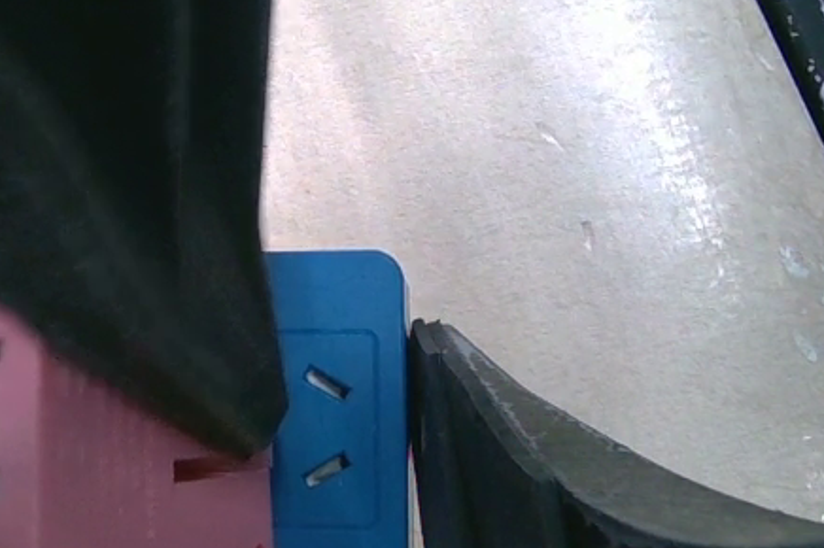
Operator: To start with the leftmost of the two items in the image, which should the arm pick up, the pink plug block at [87, 528] or the blue socket block at [337, 290]? Answer in JSON.
Robot: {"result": "the pink plug block"}
Operator: A bar sliding in from the left side of the image would reach which one last, the pink plug block at [87, 528] or the blue socket block at [337, 290]? Answer in JSON.
Robot: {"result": "the blue socket block"}
Operator: Reading the photo row by row from the bottom, which of the blue socket block at [337, 290] or the pink plug block at [87, 528] would you reach first? Answer in JSON.
Robot: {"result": "the pink plug block"}
Operator: If the image is revealed gradually from the bottom up, which of the blue socket block at [337, 290] or the pink plug block at [87, 528] appears last? Answer in JSON.
Robot: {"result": "the blue socket block"}
Operator: Sorting items by how far they are from the camera, farthest first, does the blue socket block at [337, 290] come after the pink plug block at [87, 528]? Answer in JSON.
Robot: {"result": "no"}
